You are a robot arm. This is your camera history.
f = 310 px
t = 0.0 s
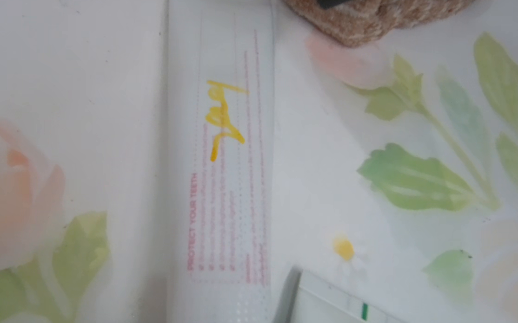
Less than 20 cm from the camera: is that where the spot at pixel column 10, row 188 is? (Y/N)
Y
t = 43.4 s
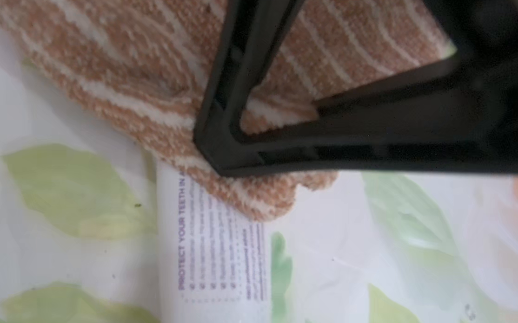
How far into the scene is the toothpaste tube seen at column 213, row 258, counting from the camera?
Looks like 8 cm.
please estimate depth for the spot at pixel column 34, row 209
9 cm, roughly.
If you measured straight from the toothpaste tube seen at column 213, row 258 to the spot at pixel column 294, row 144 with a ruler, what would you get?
It's about 4 cm.
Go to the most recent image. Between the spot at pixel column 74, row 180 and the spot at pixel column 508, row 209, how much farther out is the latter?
It's 6 cm farther away.
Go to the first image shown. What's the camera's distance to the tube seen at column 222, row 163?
Estimated at 11 cm.
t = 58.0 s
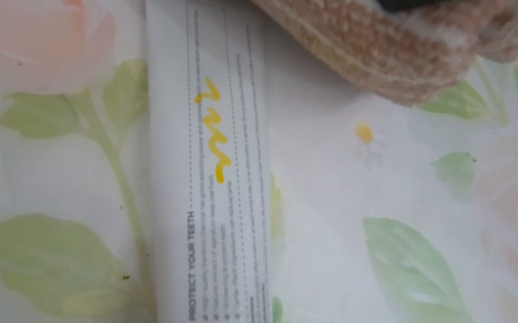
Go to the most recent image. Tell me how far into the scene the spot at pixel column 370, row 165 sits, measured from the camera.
It's about 13 cm away.
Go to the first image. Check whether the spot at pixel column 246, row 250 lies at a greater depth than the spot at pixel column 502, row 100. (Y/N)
N
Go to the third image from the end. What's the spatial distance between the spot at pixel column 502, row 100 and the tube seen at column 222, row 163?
They're about 15 cm apart.
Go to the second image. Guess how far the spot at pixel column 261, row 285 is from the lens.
Depth: 9 cm.
